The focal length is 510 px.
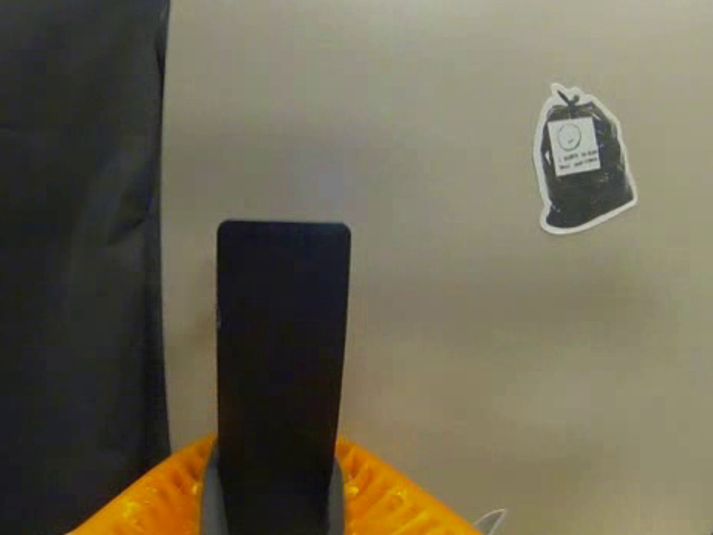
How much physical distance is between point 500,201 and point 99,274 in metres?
0.56

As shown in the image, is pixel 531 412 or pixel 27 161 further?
pixel 27 161

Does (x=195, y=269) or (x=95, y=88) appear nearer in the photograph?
(x=195, y=269)

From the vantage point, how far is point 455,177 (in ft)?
0.55

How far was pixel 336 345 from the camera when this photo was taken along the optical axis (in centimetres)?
13.3

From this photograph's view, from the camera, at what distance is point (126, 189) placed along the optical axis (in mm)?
566

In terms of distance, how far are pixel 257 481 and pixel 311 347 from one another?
5.3 cm

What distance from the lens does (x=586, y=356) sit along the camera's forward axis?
17.7 cm

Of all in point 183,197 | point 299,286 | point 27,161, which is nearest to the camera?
point 299,286

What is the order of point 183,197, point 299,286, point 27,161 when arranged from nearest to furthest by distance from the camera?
point 299,286
point 183,197
point 27,161

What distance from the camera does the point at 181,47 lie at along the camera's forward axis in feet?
0.51

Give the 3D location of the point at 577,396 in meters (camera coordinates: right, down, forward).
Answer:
(0.090, 0.059, 0.178)

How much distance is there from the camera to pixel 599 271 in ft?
0.57

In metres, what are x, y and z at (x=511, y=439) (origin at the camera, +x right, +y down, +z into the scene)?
(0.064, 0.078, 0.181)

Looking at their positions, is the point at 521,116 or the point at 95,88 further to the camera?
the point at 95,88

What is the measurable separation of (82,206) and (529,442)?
23.12 inches

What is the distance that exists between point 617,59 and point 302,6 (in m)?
0.13

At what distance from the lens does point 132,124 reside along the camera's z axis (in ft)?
1.83

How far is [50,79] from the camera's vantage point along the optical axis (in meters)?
0.50

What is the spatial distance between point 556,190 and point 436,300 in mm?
63

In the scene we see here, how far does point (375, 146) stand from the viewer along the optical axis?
165 millimetres

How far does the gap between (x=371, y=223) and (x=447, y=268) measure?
0.106 feet

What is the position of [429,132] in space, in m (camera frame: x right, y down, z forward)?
(0.027, -0.053, 0.166)
